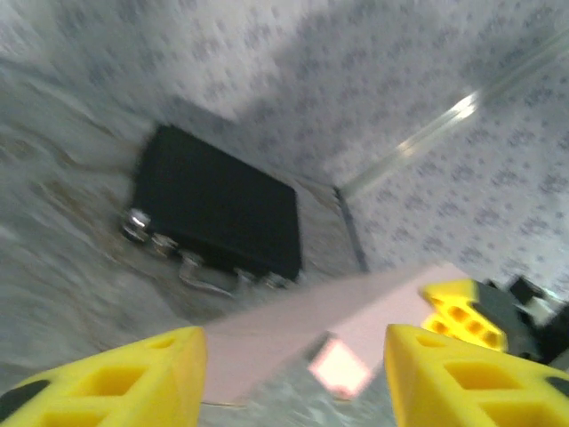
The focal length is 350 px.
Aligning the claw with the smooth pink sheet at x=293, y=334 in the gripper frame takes 0.1 cm right and 9.1 cm down.
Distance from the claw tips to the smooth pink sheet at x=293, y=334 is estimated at 13.3 cm.
